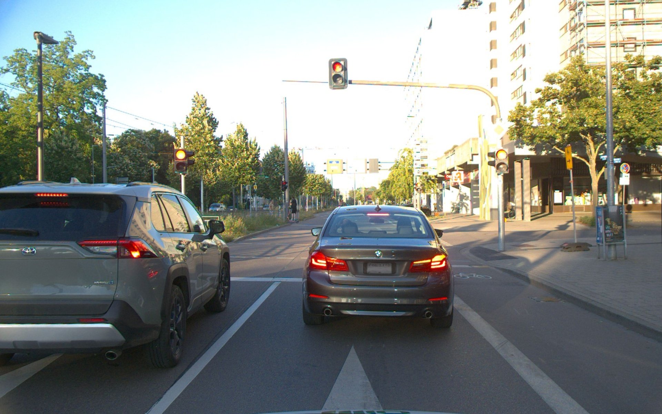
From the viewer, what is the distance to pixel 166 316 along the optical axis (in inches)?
188

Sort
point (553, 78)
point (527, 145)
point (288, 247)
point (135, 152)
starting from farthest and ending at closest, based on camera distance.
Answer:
point (135, 152) → point (527, 145) → point (553, 78) → point (288, 247)

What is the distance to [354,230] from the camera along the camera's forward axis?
20.9ft

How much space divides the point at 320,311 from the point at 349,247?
0.73 metres

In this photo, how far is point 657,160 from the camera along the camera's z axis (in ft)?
130

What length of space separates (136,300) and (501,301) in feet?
20.5

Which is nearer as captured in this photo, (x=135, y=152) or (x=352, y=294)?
(x=352, y=294)

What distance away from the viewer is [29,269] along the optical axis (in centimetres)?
429

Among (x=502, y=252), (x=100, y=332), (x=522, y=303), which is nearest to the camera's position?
(x=100, y=332)

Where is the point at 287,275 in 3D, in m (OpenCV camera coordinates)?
(-1.03, 1.44, 11.65)

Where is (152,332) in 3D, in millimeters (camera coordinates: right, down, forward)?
(-1493, 993, 4510)

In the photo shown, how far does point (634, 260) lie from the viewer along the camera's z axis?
41.6 ft

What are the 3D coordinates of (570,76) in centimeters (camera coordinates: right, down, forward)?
(1363, -704, 3239)

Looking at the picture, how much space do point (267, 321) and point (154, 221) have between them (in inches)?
101

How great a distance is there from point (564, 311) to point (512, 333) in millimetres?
1895

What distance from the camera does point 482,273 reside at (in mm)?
12321

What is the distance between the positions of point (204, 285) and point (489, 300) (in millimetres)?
4735

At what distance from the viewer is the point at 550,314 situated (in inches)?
308

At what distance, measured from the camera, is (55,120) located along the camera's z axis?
69031 mm

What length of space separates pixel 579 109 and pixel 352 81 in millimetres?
19344

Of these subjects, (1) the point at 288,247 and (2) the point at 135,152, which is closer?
(1) the point at 288,247

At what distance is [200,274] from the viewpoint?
622 cm
